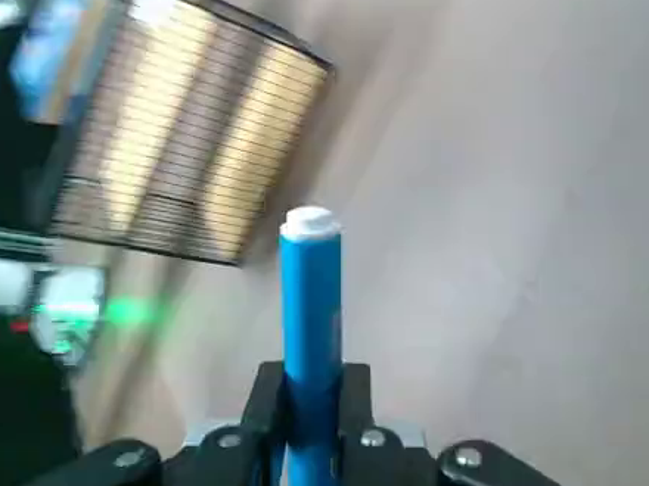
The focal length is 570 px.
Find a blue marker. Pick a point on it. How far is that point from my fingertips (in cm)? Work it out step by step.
Where the fingertips would meet: at (317, 389), depth ≈ 15.6 cm
Blue marker: at (311, 230), depth ≈ 13.4 cm
Ahead = object depth - fingertip depth = 13.4 - 15.6 = -2.2 cm
Right of the fingertips ≈ 0.0 cm
Down from the fingertips ≈ -4.5 cm
Straight-line distance = sqrt(ahead^2 + right^2 + down^2) = sqrt((-2.2)^2 + 0.0^2 + (-4.5)^2) = 5.0 cm
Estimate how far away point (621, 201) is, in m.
0.371
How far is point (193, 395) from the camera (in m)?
0.799
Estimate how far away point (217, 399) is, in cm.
74.0
